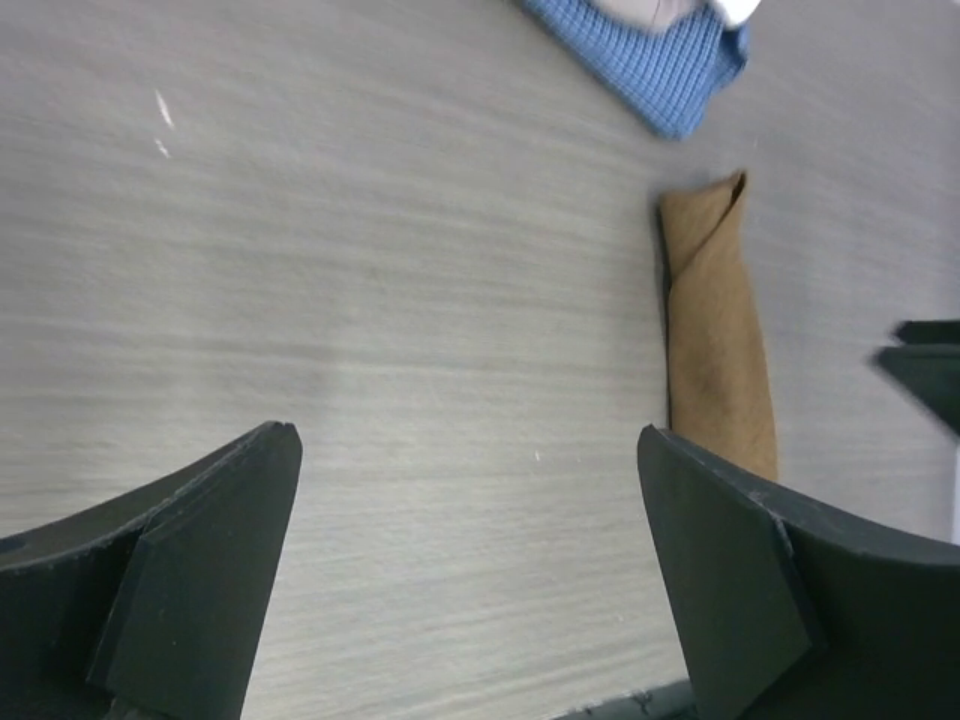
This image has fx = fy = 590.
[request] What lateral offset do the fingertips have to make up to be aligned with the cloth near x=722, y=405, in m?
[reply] right 0.174
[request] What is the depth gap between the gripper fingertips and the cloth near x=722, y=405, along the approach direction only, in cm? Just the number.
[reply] 15.7
